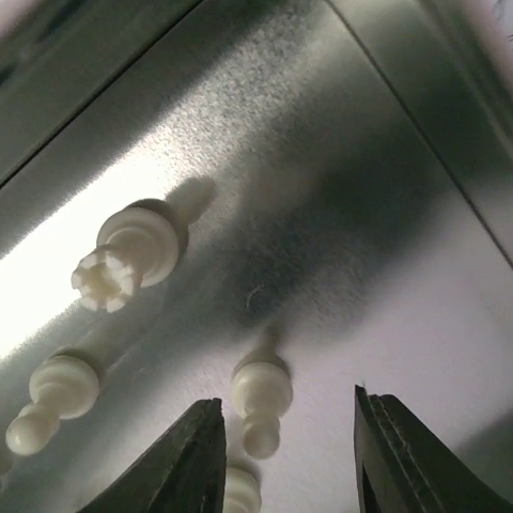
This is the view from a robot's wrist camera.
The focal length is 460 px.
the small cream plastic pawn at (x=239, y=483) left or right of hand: left
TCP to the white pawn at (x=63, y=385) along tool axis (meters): 0.011
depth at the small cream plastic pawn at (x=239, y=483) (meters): 0.120
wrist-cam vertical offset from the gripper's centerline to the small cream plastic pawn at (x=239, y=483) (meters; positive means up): -0.033
